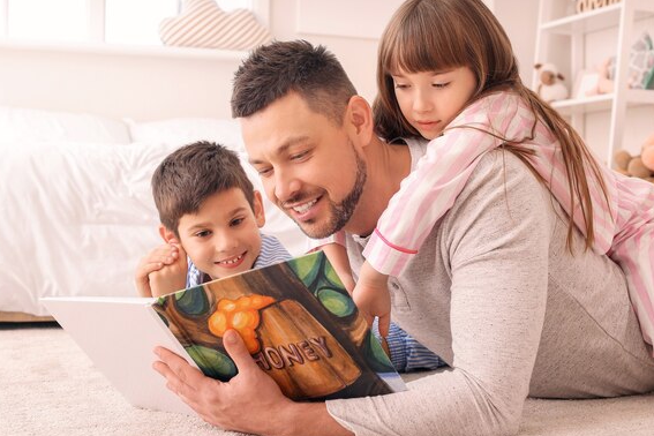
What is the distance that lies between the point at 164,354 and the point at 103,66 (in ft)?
10.6

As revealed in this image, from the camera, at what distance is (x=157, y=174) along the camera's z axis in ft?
5.99

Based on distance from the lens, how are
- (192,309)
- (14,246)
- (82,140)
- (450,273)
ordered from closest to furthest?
(192,309)
(450,273)
(14,246)
(82,140)

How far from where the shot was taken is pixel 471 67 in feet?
4.40

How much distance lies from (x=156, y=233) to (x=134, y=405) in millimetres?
1255

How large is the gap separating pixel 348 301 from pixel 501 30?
596mm

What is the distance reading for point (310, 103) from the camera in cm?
121

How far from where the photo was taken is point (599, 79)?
399 cm

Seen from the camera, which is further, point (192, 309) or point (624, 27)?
point (624, 27)

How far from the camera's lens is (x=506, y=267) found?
1057mm

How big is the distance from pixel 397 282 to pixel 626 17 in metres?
2.84

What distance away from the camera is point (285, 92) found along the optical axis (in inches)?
47.3

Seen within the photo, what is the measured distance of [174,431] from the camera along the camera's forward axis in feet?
3.83

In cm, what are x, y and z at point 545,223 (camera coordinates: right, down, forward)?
(29, 1, 111)

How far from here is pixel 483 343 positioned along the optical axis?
3.42 feet

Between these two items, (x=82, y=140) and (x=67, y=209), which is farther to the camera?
(x=82, y=140)

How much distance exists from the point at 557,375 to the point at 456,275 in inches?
14.3

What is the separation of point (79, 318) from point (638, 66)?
10.9ft

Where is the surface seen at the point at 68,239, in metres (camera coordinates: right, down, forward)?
(-0.77, 0.06, 2.47)

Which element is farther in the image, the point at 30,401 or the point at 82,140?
the point at 82,140

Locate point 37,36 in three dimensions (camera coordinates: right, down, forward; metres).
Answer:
(-1.43, -0.90, 4.11)

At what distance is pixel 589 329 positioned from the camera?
1280 mm

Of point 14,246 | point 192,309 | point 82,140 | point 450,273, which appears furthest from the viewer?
point 82,140
